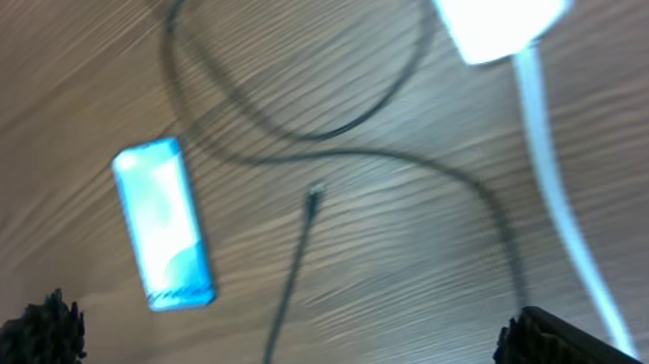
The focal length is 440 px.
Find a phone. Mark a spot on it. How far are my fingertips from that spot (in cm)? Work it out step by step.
Where the fingertips would meet: pixel (301, 327), depth ≈ 9.5 cm
Phone: pixel (149, 168), depth ≈ 41.0 cm
Forward = object depth − fingertip depth = 41.0 − 9.5 = 31.5 cm
Right of the fingertips ≈ -14.3 cm
Down from the fingertips ≈ -3.4 cm
Total distance = √(forward² + right² + down²) = √(31.5² + (-14.3)² + (-3.4)²) = 34.8 cm
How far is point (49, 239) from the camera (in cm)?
47.8
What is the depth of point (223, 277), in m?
0.405
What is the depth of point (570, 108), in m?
0.294
